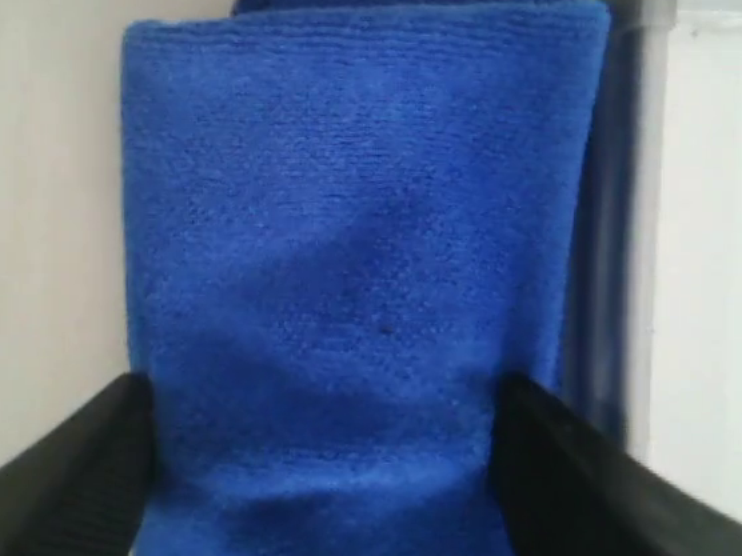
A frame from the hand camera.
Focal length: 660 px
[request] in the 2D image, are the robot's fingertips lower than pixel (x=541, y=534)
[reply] No
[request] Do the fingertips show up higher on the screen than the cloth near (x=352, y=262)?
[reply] No
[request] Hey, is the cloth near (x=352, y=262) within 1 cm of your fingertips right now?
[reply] No
